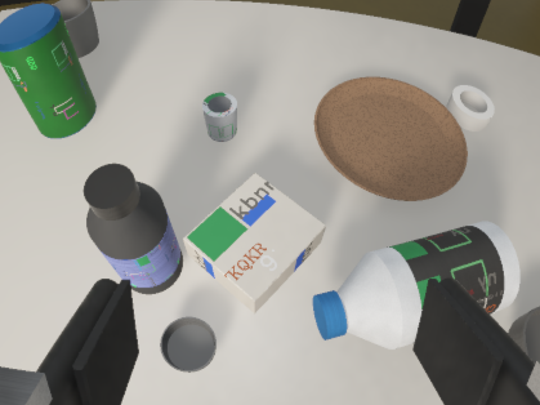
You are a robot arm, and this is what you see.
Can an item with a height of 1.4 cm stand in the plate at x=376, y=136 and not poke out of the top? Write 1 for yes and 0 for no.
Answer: 0
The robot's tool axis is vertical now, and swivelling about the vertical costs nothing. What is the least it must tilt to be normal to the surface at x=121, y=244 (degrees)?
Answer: 60°
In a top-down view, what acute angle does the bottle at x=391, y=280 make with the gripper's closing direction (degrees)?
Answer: 13°
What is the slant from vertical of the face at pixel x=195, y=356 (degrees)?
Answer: 90°
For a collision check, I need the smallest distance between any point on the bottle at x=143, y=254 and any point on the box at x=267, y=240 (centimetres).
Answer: 0.4 cm
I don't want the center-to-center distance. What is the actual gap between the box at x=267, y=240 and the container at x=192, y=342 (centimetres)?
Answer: 3.0 cm
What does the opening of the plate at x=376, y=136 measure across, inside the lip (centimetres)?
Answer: 14.5 cm
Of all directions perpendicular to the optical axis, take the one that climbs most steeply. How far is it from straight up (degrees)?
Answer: 59°
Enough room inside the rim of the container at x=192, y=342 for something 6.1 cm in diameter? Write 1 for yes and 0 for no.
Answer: 0
